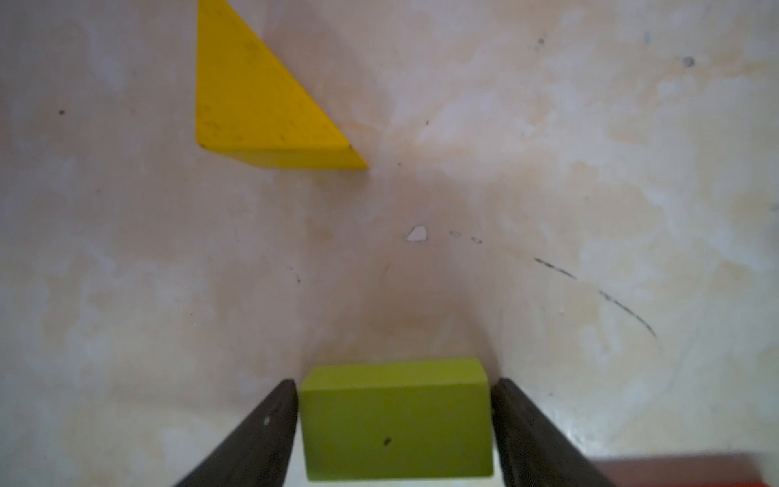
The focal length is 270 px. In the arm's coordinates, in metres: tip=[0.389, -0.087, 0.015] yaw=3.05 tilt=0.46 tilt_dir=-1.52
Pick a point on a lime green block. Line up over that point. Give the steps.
Lime green block: at (390, 420)
Going straight down, the gripper lands at: (393, 396)
Gap right in the image ≈ -0.001 m
Gap up in the image ≈ -0.002 m
Image right, in the arm's axes = (cos(yaw), sin(yaw)) = (cos(3.05), sin(3.05)) = (-0.996, 0.091)
Image up, in the arm's axes = (-sin(yaw), cos(yaw)) = (-0.091, -0.996)
Move = gap right * image right + gap up * image up = -0.001 * (-0.996, 0.091) + (-0.002) * (-0.091, -0.996) = (0.001, 0.002) m
New position = tip + move = (0.389, -0.087) + (0.001, 0.002) = (0.390, -0.085) m
Length of the move = sqrt(0.001^2 + 0.002^2) = 0.002 m
Already lined up (within 0.02 m)? 0.002 < 0.02, so yes
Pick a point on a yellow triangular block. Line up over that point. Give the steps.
Yellow triangular block: at (261, 120)
Going straight down, the gripper lands at: (393, 396)
Gap right in the image ≈ -0.032 m
Gap up in the image ≈ 0.080 m
Image right, in the arm's axes = (cos(yaw), sin(yaw)) = (cos(3.05), sin(3.05)) = (-0.996, 0.091)
Image up, in the arm's axes = (-sin(yaw), cos(yaw)) = (-0.091, -0.996)
Move = gap right * image right + gap up * image up = -0.032 * (-0.996, 0.091) + 0.080 * (-0.091, -0.996) = (0.025, -0.083) m
New position = tip + move = (0.389, -0.087) + (0.025, -0.083) = (0.414, -0.170) m
Length of the move = sqrt(0.025^2 + (-0.083)^2) = 0.087 m
Already lined up (within 0.02 m)? 0.087 >= 0.02, so no
